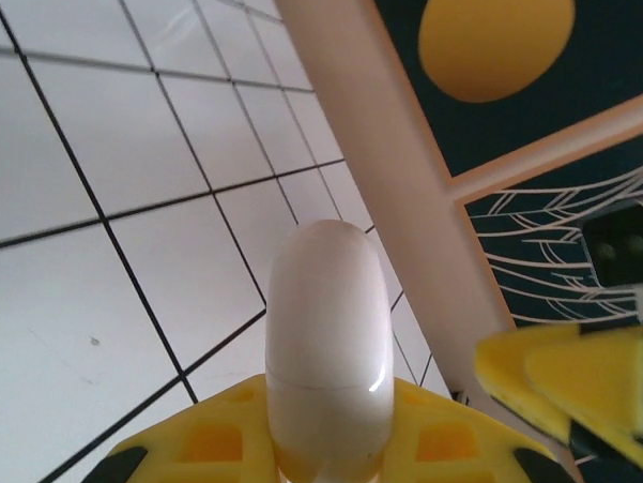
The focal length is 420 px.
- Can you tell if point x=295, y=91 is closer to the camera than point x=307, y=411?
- no
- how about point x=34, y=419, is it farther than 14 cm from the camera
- yes
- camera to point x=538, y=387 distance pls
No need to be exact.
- 16 cm
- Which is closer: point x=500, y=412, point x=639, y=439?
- point x=639, y=439
